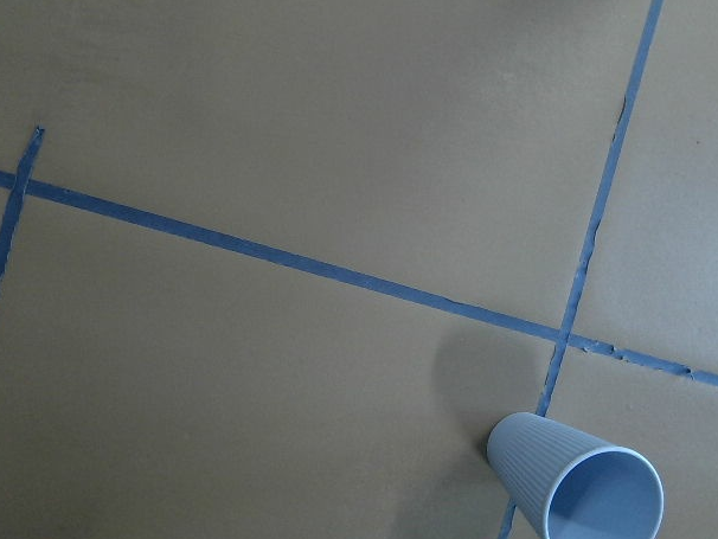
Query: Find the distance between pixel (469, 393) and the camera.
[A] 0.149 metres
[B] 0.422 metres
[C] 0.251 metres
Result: B
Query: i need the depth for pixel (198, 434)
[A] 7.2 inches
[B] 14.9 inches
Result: B
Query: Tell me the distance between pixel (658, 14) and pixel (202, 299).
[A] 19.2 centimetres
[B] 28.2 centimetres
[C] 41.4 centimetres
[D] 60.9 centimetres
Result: C
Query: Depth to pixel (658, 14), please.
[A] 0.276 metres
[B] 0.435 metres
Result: B
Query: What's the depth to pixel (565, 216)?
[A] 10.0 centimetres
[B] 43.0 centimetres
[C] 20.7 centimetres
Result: B
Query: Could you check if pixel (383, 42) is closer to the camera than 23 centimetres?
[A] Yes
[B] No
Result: B
